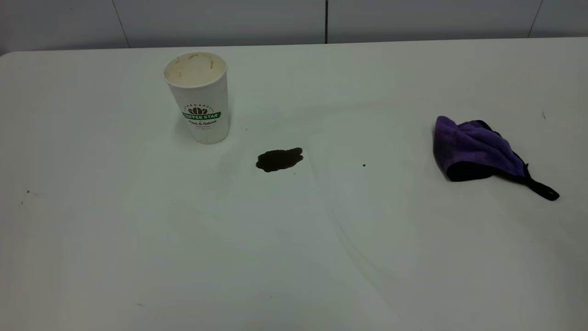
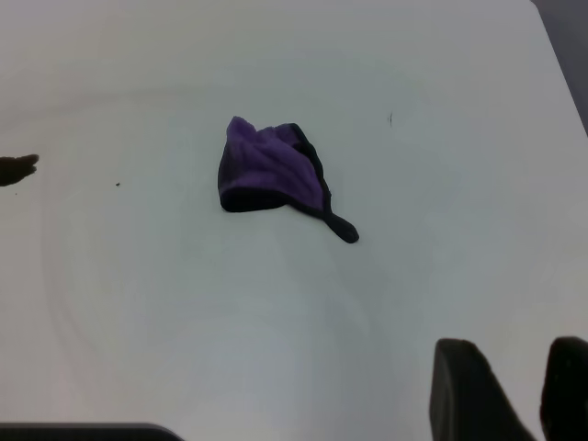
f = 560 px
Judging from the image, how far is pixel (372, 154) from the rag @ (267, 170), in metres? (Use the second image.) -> 0.12 m
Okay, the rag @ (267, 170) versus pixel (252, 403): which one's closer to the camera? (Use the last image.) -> pixel (252, 403)
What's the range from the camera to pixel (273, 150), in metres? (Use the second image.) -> 0.57 m
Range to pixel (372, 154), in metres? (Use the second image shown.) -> 0.61 m
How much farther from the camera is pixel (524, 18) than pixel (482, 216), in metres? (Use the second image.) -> 0.17 m
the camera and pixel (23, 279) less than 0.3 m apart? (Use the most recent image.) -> no
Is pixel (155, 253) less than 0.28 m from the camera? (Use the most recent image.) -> no
